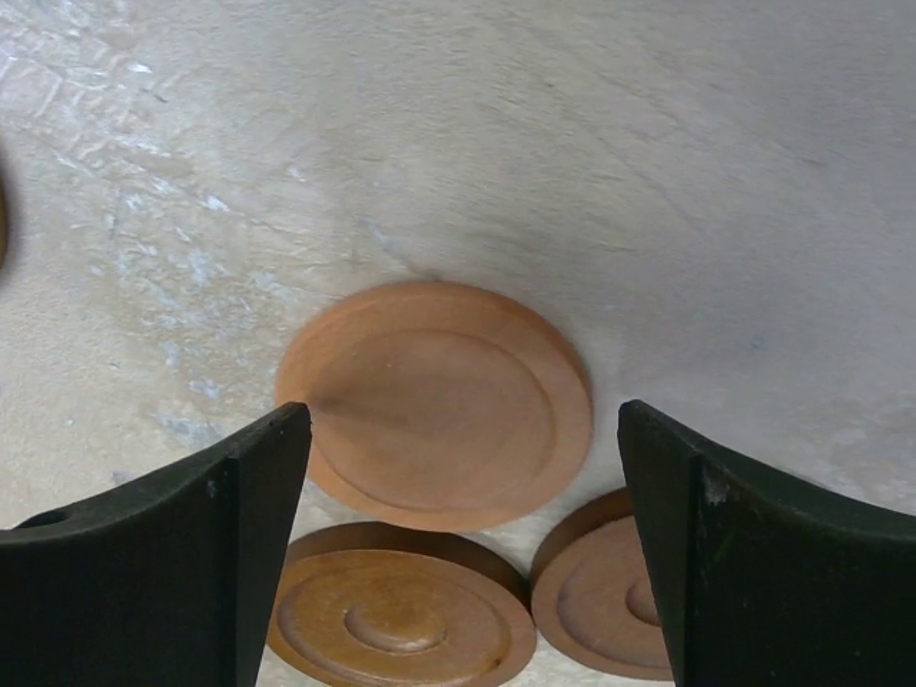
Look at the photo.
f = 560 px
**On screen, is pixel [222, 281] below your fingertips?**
No.

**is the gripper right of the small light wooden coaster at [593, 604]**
No.

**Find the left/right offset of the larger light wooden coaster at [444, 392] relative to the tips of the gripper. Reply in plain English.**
Looks like 5 mm to the left.

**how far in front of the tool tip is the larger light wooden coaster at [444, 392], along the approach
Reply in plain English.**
The larger light wooden coaster at [444, 392]: 6 mm.

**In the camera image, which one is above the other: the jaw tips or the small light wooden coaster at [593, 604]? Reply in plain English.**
In the camera image, the jaw tips are above the small light wooden coaster at [593, 604].

